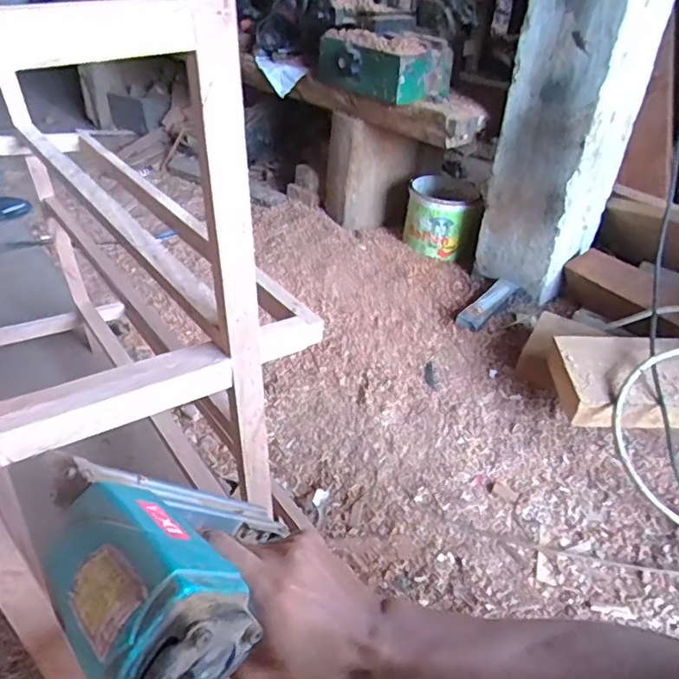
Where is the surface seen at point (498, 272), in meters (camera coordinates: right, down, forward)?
(0.371, -0.157, 1.304)

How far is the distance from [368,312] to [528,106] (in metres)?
0.51

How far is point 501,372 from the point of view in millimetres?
1080

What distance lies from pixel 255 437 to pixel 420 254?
1036mm

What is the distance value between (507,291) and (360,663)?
1.03 m

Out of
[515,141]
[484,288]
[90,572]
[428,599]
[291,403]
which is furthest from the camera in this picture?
[484,288]

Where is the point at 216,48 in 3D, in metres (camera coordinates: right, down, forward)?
(-0.066, -0.156, 0.299)

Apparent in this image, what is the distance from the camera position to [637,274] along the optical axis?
1161mm

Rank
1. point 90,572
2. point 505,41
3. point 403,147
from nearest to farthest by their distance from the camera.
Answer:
point 90,572
point 403,147
point 505,41

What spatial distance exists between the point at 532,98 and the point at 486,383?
552mm

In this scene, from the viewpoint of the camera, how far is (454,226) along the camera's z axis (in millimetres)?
1339

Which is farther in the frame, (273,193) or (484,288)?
(273,193)

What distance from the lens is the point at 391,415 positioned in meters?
1.01

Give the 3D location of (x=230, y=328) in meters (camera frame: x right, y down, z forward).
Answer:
(-0.078, -0.008, 0.399)

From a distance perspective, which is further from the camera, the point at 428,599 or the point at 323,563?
the point at 428,599

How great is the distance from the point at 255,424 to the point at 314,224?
107.9 centimetres

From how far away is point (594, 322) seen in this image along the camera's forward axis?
45.76 inches

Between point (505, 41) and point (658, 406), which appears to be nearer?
point (658, 406)

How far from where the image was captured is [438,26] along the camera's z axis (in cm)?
120.5

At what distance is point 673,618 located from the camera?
28.71 inches

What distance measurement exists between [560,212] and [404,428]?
21.53 inches

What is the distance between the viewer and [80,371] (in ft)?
3.42

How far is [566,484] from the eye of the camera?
90.7 cm
